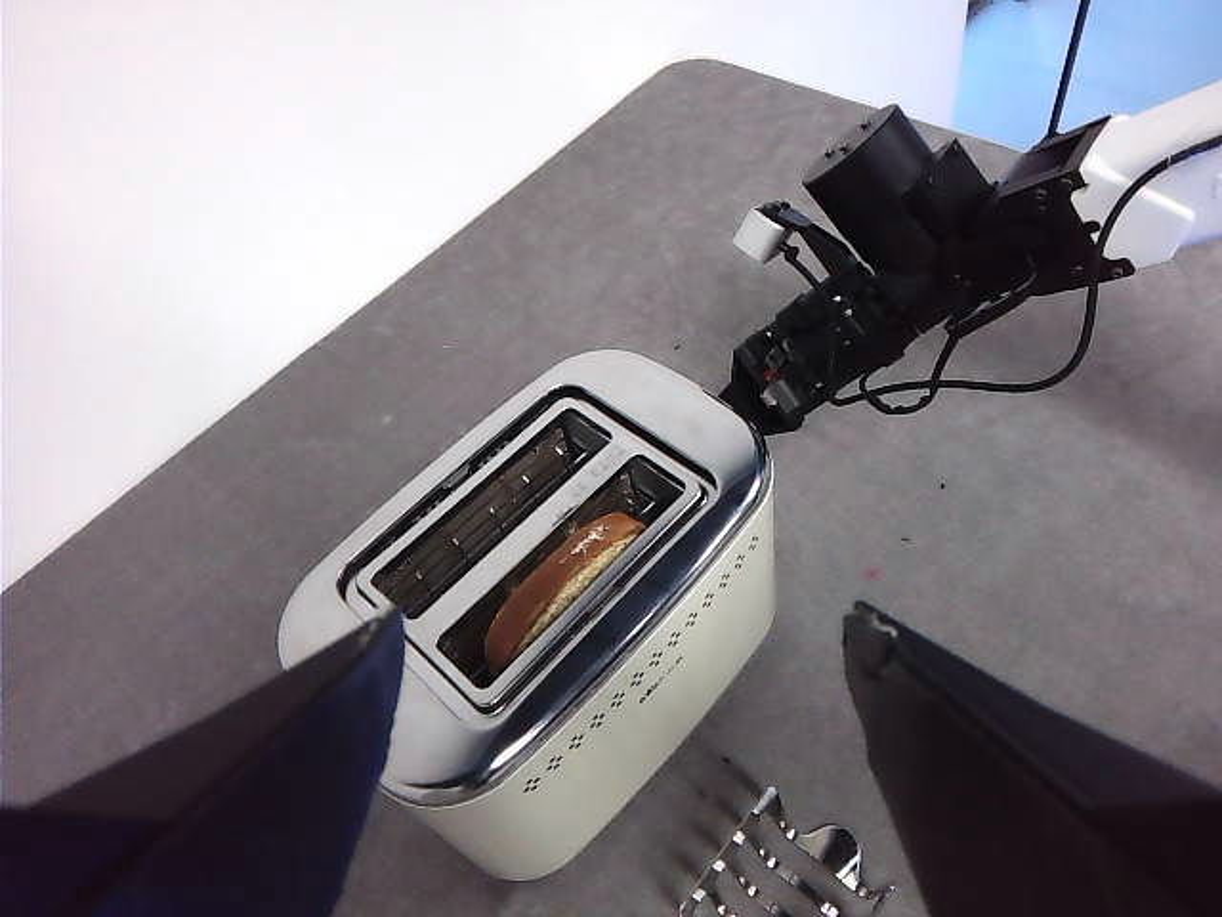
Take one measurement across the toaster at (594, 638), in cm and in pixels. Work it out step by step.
Physical span ~ 21.7 cm
Edge pixels: (431, 460), (685, 738)
Span in the image = sqrt((685 - 431)**2 + (738 - 460)**2) = 377 px
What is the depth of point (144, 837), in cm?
7.1
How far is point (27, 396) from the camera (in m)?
0.642
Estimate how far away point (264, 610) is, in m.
0.648
